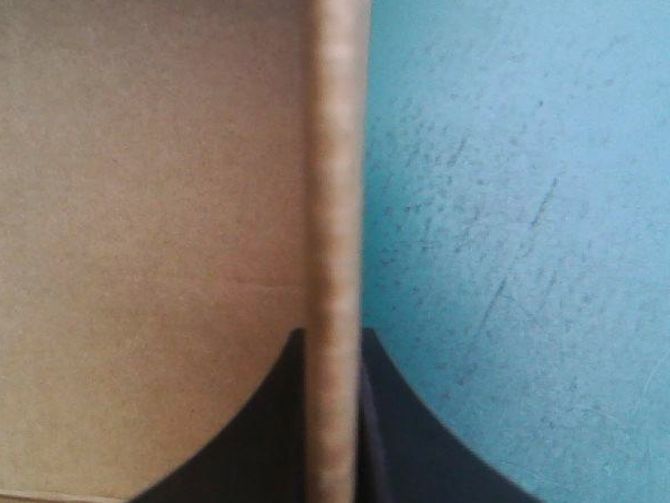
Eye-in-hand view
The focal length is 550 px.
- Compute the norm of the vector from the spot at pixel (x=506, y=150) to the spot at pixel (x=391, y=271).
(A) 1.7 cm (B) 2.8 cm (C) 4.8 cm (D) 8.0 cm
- D
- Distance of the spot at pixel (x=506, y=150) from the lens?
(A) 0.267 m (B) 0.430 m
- A
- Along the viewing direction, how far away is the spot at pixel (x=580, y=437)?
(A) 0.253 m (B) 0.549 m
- A
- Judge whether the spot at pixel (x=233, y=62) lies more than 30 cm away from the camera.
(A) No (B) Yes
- A
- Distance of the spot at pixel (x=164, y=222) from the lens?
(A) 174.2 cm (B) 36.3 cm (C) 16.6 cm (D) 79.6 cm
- C
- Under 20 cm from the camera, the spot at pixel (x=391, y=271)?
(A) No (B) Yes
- A
